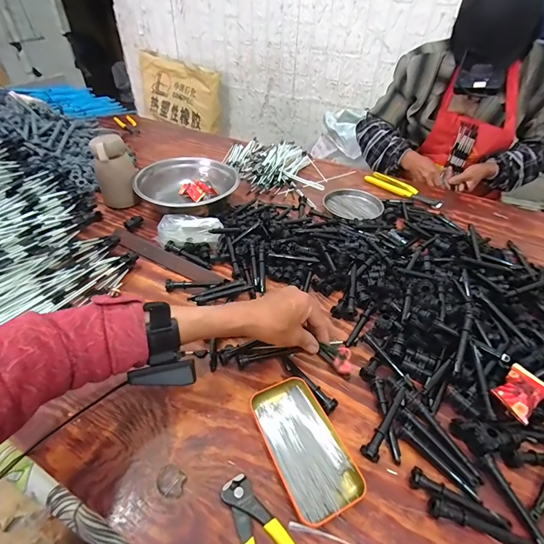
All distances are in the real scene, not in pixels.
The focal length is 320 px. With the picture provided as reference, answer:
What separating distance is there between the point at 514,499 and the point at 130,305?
0.439m

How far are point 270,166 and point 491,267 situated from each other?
56.3 cm

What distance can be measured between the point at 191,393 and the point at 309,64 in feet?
5.923

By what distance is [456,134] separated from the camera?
3.477 ft

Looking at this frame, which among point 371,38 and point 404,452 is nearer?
point 404,452

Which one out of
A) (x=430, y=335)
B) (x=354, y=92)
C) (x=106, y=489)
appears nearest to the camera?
(x=106, y=489)

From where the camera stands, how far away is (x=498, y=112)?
99.5 cm

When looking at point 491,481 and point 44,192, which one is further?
point 44,192

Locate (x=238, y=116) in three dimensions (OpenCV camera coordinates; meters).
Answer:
(-0.216, -0.999, 2.083)

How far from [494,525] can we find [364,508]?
124mm

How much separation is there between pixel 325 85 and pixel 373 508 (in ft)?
6.080

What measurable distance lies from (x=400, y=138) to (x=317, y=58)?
2.973ft

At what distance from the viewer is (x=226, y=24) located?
183.9 cm

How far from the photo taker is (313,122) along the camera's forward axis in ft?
5.984

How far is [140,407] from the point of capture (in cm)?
40.5

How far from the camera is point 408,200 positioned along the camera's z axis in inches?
31.27

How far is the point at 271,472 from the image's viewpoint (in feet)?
1.161

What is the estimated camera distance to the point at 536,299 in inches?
20.81

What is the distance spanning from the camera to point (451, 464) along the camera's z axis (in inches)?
14.09

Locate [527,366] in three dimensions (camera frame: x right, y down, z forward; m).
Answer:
(0.339, 0.125, 0.431)

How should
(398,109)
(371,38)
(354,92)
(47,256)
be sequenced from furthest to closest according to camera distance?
(354,92), (371,38), (398,109), (47,256)

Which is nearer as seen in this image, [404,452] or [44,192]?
[404,452]

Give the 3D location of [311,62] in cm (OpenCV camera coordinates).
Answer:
(20.6, -108.7, 168.3)
